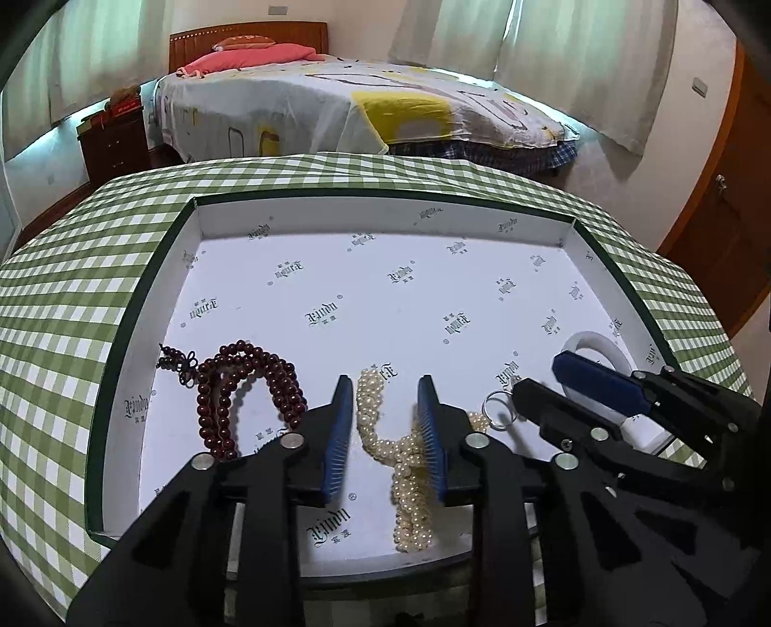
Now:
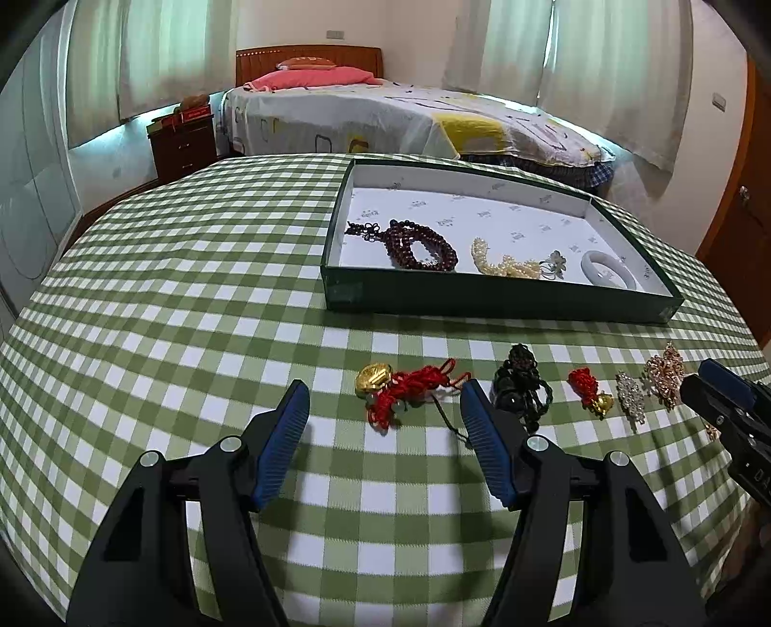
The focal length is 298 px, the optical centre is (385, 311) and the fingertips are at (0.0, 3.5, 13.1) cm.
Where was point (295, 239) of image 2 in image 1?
[79, 369]
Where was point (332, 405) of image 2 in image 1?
out of view
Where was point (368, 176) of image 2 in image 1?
[219, 220]
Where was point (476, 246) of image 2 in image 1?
[364, 386]
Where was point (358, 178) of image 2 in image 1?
[205, 225]
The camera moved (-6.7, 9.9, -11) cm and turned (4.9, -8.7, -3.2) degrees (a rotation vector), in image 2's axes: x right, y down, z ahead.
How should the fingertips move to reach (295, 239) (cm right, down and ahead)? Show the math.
Same point in image 1: (79, 369)
Lens distortion: too large to triangulate
Depth by eye ≈ 23.7 cm
Right of the camera ≈ -7.6 cm
Down from the camera ≈ -6.0 cm
Offset = (right, down, depth) - fingertips = (-7.6, -6.0, 23.7) - (0.0, 3.5, 13.1) = (-7.6, -9.5, 10.6) cm
If I closed now, would that point be between the fingertips? no
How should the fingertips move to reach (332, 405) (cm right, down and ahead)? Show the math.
Same point in image 1: out of view, so can't triangulate
Depth by eye ≈ 13.8 cm
Right of the camera ≈ -2.6 cm
Down from the camera ≈ 4.6 cm
Offset = (right, down, depth) - fingertips = (-2.6, 4.6, 13.8) - (0.0, 3.5, 13.1) = (-2.6, 1.1, 0.7) cm
If I closed now, would that point be between the fingertips? maybe
